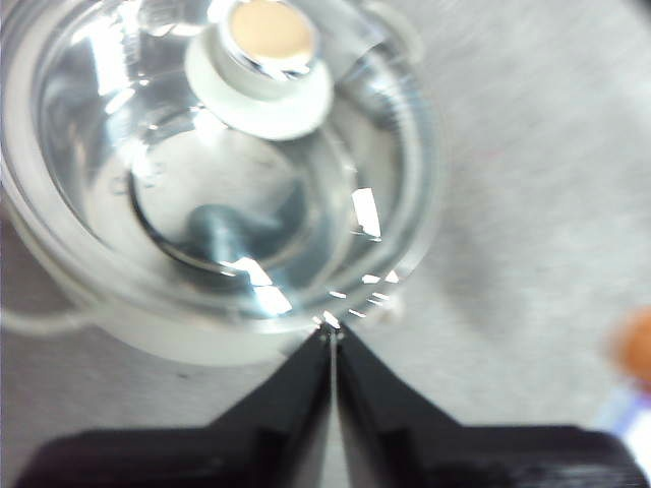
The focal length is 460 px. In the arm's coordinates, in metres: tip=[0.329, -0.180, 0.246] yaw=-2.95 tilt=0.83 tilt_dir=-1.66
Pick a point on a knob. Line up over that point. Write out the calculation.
Knob: at (267, 57)
Going straight down, the gripper lands at: (240, 418)
Offset right in the picture ≈ -0.021 m, ignoring height (the point only appears right of the landing spot because of the viewpoint)
Offset up in the picture ≈ 0.131 m
Picture right, in the arm's axes = (cos(yaw), sin(yaw)) = (cos(-2.95), sin(-2.95)) = (-0.982, -0.190)
Picture up, in the arm's axes = (-sin(yaw), cos(yaw)) = (0.190, -0.982)
Move = offset right × picture right + offset up × picture up = -0.021 × (-0.982, -0.190) + 0.131 × (0.190, -0.982) = (0.046, -0.125) m
New position = tip + move = (0.329, -0.180) + (0.046, -0.125) = (0.375, -0.305) m
Distance to move = √(0.046² + (-0.125)²) = 0.133 m
Lined up to begin with (within 0.02 m)? 0.133 ≥ 0.02, so no
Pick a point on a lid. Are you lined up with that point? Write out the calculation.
Lid: at (219, 164)
Going straight down, the gripper lands at: (240, 418)
Offset right in the picture ≈ -0.035 m
Offset up in the picture ≈ 0.185 m
Picture right, in the arm's axes = (cos(yaw), sin(yaw)) = (cos(-2.95), sin(-2.95)) = (-0.982, -0.190)
Picture up, in the arm's axes = (-sin(yaw), cos(yaw)) = (0.190, -0.982)
Move = offset right × picture right + offset up × picture up = -0.035 × (-0.982, -0.190) + 0.185 × (0.190, -0.982) = (0.070, -0.175) m
New position = tip + move = (0.329, -0.180) + (0.070, -0.175) = (0.399, -0.355) m
Distance to move = √(0.070² + (-0.175)²) = 0.188 m
Lined up (within 0.02 m)? 0.188 ≥ 0.02, so no
